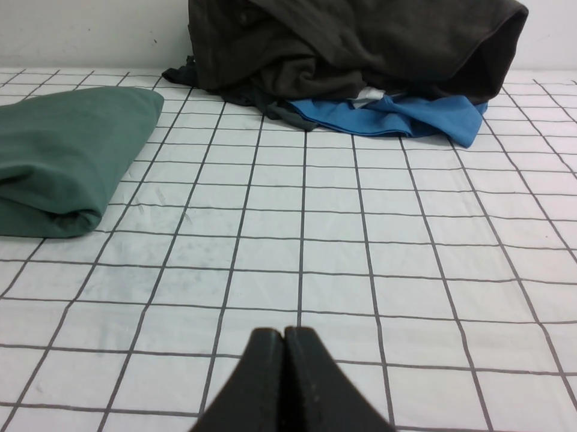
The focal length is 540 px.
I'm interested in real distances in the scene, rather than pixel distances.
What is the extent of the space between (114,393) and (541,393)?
231 millimetres

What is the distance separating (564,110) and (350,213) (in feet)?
1.225

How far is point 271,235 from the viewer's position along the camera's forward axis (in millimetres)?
424

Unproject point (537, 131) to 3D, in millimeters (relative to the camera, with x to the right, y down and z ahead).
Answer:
(271, -92, 614)

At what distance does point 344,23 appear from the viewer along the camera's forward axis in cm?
61.4

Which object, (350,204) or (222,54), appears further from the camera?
(222,54)

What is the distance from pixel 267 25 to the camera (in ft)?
2.040

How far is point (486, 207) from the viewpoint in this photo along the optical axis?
47.2 centimetres

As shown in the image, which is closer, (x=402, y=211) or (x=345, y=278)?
(x=345, y=278)

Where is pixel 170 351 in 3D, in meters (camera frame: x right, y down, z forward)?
(-0.069, 0.080, 0.317)

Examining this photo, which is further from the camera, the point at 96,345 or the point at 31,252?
the point at 31,252

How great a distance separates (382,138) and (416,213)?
0.488ft

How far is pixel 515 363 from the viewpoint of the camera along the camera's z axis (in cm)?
31.8

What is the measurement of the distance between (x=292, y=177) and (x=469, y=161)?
17.9cm

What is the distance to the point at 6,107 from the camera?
20.78 inches

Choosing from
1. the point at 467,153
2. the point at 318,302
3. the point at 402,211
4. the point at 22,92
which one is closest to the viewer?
the point at 318,302

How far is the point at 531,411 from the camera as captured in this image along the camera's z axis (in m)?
0.290

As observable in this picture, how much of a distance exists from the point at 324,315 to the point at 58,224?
213 mm

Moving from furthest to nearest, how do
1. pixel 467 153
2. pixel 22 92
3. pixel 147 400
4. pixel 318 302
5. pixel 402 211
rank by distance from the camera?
pixel 22 92
pixel 467 153
pixel 402 211
pixel 318 302
pixel 147 400

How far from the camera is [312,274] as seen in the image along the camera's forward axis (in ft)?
1.257

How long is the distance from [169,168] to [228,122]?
12.5cm

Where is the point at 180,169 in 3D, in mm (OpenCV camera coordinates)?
(-102, -44, 514)

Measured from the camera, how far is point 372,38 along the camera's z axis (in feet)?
1.993
